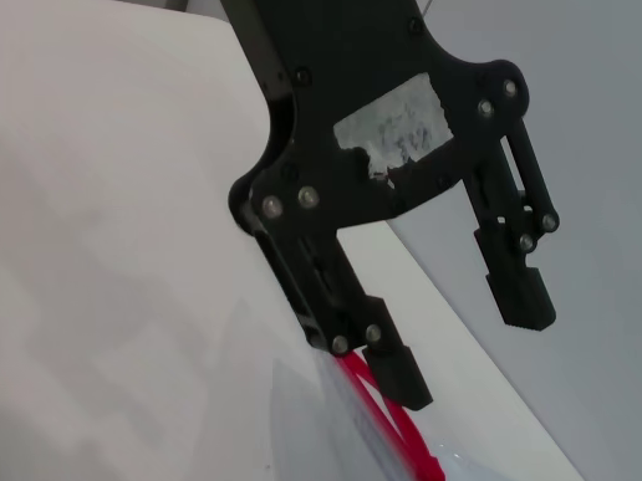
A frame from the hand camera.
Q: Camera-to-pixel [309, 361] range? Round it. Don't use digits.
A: Eighteen inches.
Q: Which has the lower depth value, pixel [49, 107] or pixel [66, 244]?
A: Pixel [66, 244].
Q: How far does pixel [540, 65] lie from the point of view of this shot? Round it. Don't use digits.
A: Twenty inches.
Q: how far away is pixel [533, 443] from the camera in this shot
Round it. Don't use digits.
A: Twenty inches.
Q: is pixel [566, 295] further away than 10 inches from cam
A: Yes.
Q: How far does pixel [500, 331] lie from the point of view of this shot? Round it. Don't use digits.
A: Twenty-two inches.
